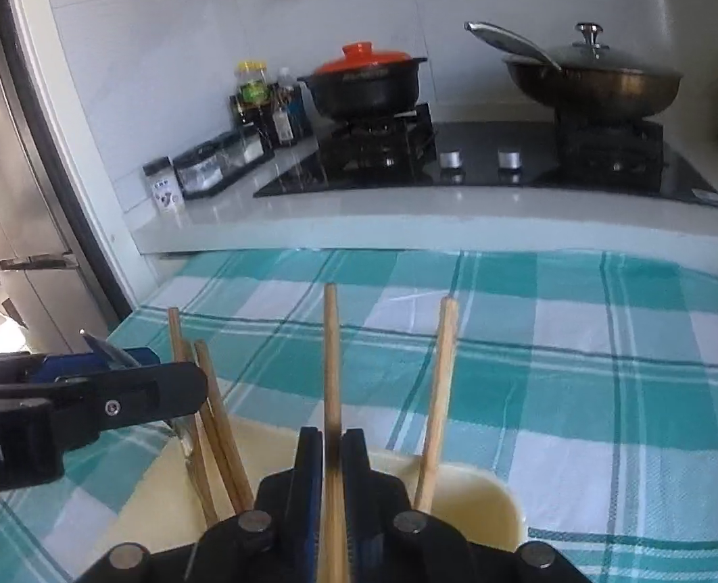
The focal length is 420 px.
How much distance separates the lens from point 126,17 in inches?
24.61

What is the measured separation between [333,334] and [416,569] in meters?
0.091

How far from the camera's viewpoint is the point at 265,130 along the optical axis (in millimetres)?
957

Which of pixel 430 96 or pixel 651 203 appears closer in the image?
pixel 651 203

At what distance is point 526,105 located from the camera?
84.4 centimetres

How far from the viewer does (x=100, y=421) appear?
3.85 inches

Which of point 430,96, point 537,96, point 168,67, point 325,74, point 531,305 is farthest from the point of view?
point 430,96

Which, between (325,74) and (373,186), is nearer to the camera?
(373,186)

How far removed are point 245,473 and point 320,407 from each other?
0.180m

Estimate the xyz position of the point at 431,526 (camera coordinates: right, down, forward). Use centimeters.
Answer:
(1.5, 4.6, 7.2)

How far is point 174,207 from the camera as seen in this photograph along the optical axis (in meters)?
0.739

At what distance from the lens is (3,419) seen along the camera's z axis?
0.062 m

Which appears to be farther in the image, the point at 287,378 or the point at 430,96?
the point at 430,96

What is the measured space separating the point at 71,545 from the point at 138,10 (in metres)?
0.950

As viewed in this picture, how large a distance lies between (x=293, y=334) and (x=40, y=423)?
36.7 cm

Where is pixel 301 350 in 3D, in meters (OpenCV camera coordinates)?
(-0.058, 0.059, 0.411)

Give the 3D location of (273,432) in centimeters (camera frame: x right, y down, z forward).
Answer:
(-3.8, 6.3, 17.7)

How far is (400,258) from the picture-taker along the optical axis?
518mm

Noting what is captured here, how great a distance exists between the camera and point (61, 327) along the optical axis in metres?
1.044

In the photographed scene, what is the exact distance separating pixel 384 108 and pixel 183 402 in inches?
26.97

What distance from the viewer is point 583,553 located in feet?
0.627

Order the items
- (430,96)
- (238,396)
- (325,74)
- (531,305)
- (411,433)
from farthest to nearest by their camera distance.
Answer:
(430,96) → (325,74) → (531,305) → (238,396) → (411,433)

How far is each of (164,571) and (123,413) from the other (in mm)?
61
